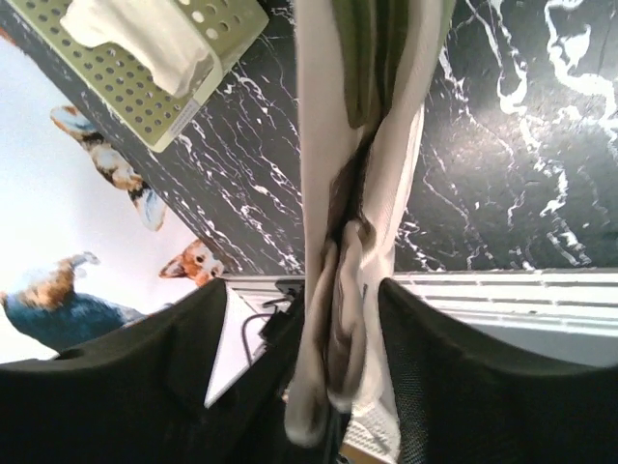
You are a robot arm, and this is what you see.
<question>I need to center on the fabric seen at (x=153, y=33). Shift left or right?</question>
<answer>Left.</answer>
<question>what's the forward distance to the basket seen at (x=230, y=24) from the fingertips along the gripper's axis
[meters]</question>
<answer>0.243 meters.</answer>
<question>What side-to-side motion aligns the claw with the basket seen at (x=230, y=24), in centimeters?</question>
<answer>6.2 centimeters left.</answer>
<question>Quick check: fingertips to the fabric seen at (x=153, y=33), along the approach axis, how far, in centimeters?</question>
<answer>30.9 centimeters.</answer>
